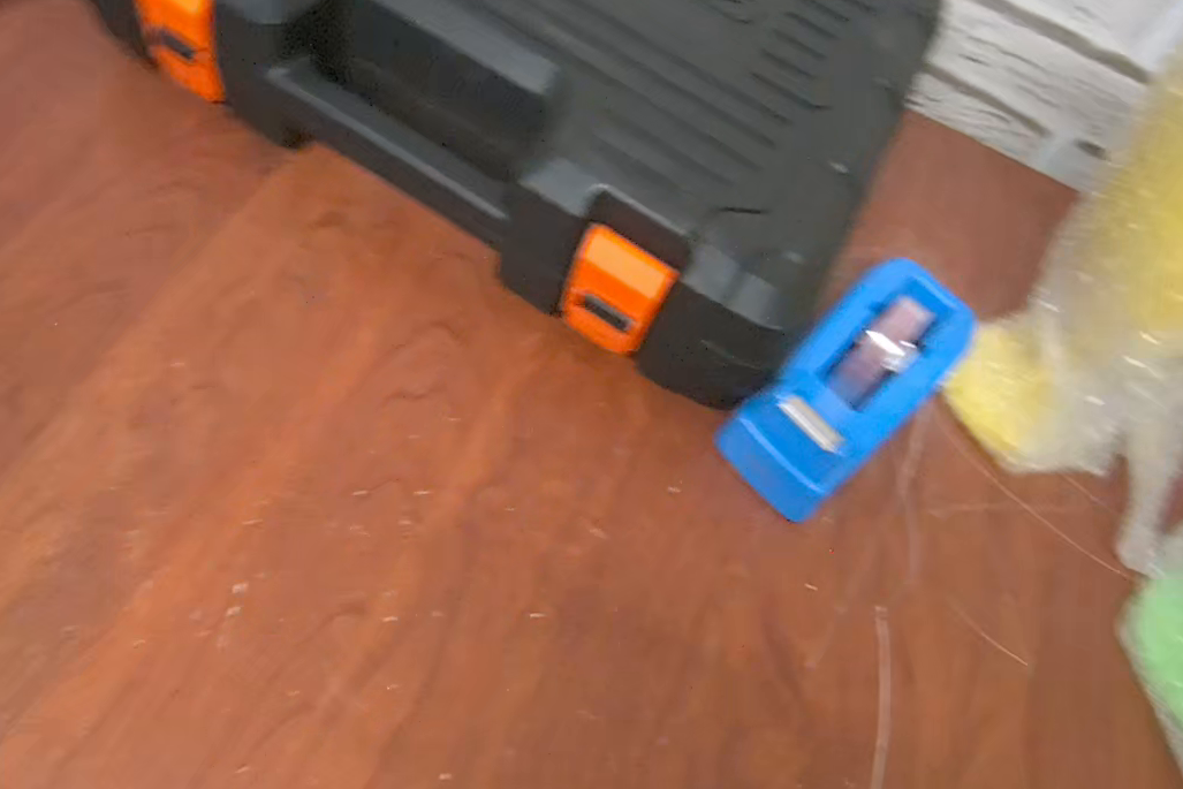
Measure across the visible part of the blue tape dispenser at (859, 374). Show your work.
Real size ≈ 12.1 cm
Edge pixels: (752, 485), (944, 287)
Size in the image = √((944 − 752)² + (485 − 287)²) = 276 px
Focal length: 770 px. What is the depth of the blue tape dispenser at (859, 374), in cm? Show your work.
Depth = focal length × real size ÷ size in the image = 770 × 12.1 ÷ 276 = 33.8 cm
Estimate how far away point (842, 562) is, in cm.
32.7
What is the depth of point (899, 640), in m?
0.32
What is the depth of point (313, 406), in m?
0.32
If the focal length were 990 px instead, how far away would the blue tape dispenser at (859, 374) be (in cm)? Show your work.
Depth = focal length × real size ÷ size in the image = 990 × 12.1 ÷ 276 = 43.4 cm
